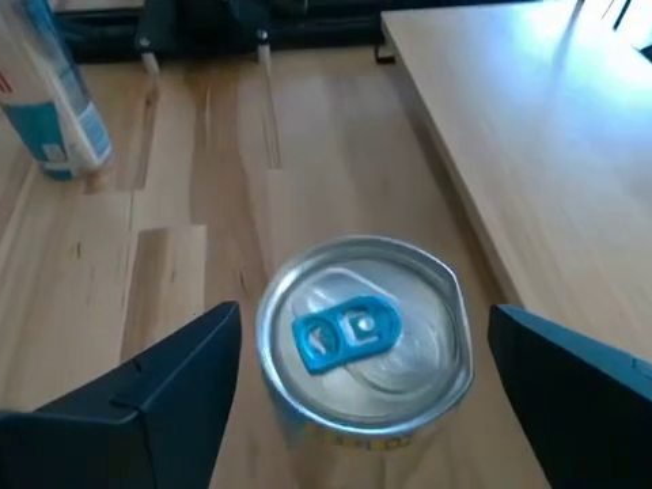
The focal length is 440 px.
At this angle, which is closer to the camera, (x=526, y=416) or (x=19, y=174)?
(x=526, y=416)

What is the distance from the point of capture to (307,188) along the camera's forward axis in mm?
321

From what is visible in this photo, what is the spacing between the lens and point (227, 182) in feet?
1.065

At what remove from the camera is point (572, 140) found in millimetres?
286

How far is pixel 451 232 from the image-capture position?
296mm

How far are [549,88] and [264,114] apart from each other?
0.738 feet

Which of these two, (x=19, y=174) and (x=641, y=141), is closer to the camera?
(x=641, y=141)

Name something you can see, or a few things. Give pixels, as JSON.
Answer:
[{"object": "blue-tabbed can", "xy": [364, 333]}]

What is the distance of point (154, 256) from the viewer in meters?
0.283

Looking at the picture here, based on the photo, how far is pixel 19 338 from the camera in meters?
0.247

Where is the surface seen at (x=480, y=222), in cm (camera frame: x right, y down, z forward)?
(8.7, -1.3, 24.6)

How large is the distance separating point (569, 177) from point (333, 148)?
0.169 meters

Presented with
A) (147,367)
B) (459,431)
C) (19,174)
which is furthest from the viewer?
(19,174)

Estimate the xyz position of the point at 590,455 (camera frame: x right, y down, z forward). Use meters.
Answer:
(0.043, 0.035, 0.071)

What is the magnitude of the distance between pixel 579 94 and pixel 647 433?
326mm

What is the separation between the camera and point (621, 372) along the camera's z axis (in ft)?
0.225

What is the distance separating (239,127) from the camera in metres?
0.364

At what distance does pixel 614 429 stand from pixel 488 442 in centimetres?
16.7
